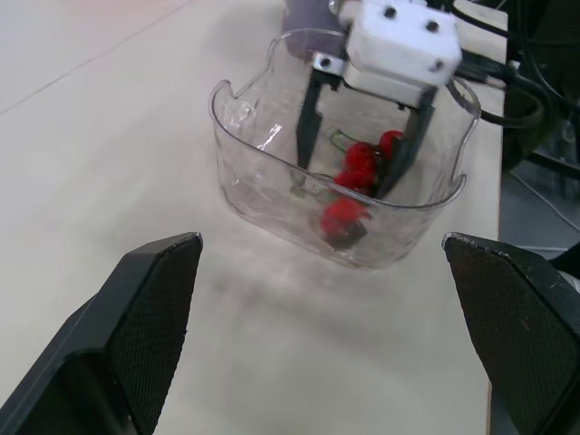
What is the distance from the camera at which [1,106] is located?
276 mm

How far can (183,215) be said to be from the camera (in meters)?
0.23

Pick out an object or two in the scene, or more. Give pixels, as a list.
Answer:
- clear bowl [263,189]

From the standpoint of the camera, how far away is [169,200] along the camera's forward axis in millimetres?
240

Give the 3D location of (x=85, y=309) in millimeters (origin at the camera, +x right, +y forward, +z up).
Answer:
(-37, 64, -16)

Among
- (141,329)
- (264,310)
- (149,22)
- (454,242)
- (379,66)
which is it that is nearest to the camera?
(141,329)

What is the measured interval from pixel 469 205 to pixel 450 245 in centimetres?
21.0

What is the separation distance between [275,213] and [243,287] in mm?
51

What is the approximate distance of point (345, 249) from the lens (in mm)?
228

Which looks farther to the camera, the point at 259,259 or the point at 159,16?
the point at 159,16

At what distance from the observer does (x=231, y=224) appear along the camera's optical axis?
23.6cm

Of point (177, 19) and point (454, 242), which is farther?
point (177, 19)

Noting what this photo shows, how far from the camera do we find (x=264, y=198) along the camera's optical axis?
8.82 inches

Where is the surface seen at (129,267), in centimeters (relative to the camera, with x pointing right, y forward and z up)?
(-3.3, 7.1, -1.0)

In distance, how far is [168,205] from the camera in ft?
0.78

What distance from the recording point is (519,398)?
6.9 centimetres

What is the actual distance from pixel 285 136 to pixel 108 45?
0.703 ft
